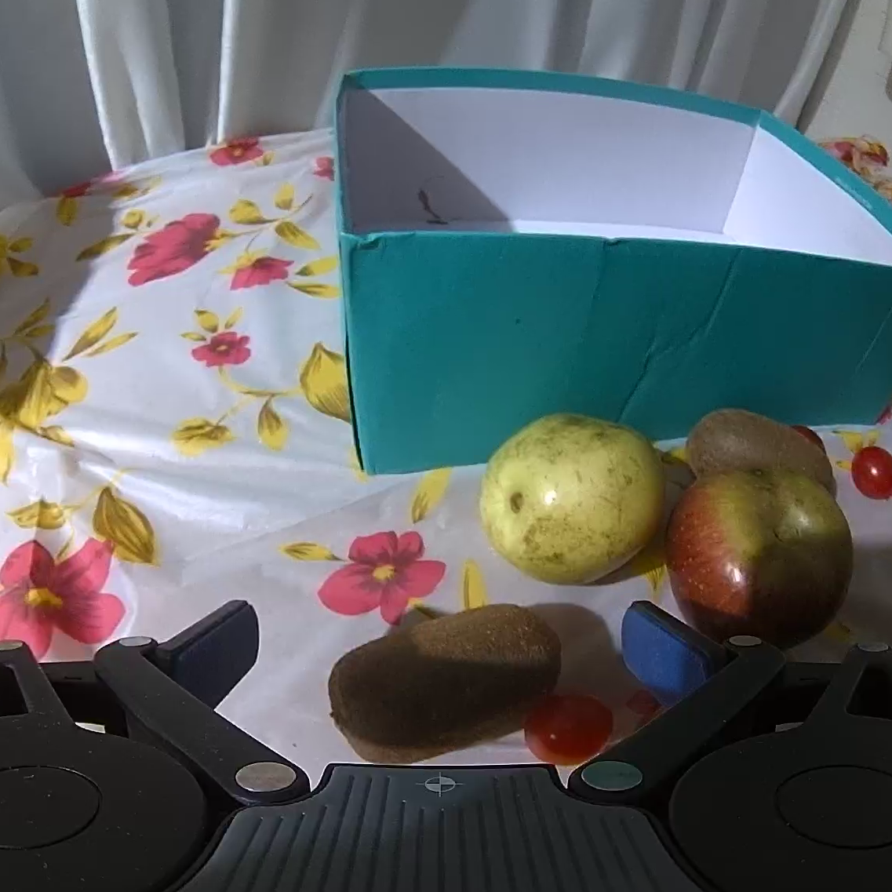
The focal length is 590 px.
Operator: In a top-to-bottom list of what's in the photo, would the apple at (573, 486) be placed ahead of the kiwi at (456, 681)?
Robot: yes
Operator: Would the teal box at (642, 256) appear on the right or left if this photo were shown mirrored?
Robot: left
Operator: Measuring in pixels up from the bottom edge of the photo, is the apple at a lesser height than the kiwi?
Robot: no
